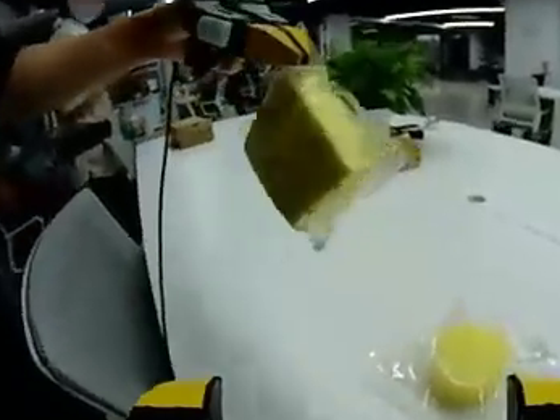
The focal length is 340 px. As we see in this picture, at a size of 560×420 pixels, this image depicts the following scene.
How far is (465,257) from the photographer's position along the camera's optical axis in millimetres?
424

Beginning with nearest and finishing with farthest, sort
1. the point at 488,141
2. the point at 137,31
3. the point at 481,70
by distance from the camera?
the point at 137,31, the point at 488,141, the point at 481,70

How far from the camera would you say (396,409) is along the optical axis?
24.7cm

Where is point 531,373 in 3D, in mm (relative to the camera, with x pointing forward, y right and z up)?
(230, 231, -158)

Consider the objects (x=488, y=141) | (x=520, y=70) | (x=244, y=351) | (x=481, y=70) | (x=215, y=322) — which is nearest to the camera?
(x=244, y=351)

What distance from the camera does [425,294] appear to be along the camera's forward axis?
14.77 inches

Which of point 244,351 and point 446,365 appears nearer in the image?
point 446,365

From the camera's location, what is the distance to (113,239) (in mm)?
547

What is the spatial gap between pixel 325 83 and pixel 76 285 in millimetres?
384

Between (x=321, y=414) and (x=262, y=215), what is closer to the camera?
(x=321, y=414)

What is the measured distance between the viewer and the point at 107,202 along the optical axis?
1.181 m

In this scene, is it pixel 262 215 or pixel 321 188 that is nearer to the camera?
pixel 321 188

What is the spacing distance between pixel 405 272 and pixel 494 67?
206.96 inches

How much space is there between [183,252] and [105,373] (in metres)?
0.332

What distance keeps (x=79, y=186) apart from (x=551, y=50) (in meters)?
5.473

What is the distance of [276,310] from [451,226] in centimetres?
31.6

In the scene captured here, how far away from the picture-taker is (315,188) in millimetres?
202

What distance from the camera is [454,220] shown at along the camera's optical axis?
525 mm

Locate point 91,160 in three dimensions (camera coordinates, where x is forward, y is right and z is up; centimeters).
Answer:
(117.5, -74.6, 19.4)

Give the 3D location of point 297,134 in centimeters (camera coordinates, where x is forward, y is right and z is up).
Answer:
(20.8, 1.0, 4.6)

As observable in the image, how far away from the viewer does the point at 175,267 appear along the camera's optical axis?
0.540m

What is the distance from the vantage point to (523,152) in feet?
2.669

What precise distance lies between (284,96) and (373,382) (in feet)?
0.843
